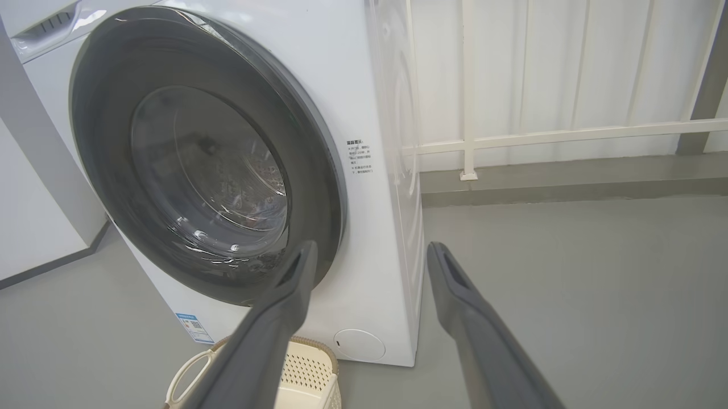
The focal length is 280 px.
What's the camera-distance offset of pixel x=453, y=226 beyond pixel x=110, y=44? 74.9 centimetres
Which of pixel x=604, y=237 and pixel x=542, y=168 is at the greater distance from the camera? pixel x=542, y=168
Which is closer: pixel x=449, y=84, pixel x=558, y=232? pixel x=558, y=232
